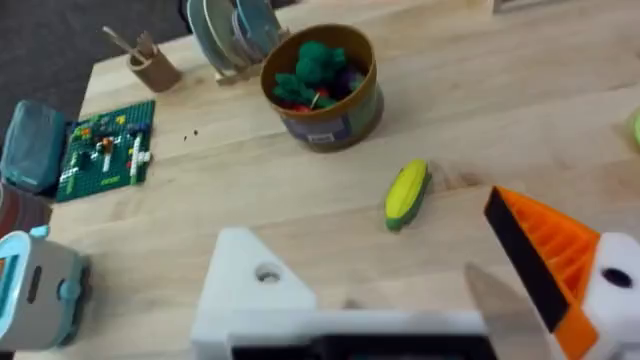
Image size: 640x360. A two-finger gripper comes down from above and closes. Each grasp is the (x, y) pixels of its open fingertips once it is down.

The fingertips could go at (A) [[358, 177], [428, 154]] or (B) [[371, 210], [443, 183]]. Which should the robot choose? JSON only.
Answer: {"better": "B", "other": "slips"}

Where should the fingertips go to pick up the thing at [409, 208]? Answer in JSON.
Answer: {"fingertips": [[383, 191], [430, 204]]}

